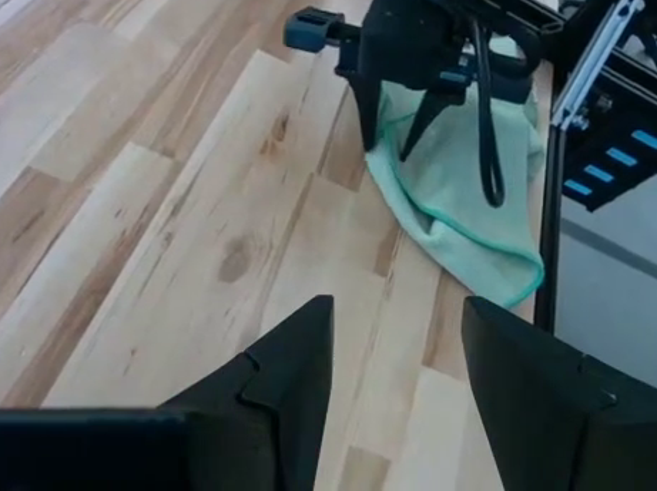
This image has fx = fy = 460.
For the fingers to line up with the pale green towel near (x=472, y=235), the hand should shift 7.9 cm right.
Along where the gripper points, the separation between its tips and the pale green towel near (x=472, y=235) is 26.6 cm.
